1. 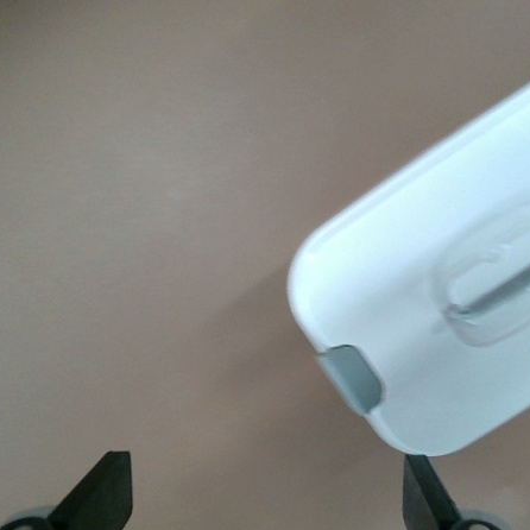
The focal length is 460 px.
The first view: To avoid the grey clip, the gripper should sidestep left.
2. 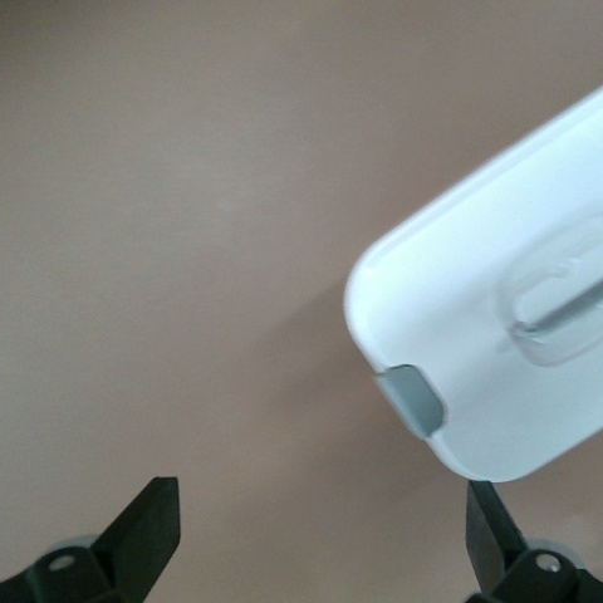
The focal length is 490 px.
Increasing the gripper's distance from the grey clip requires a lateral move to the left.
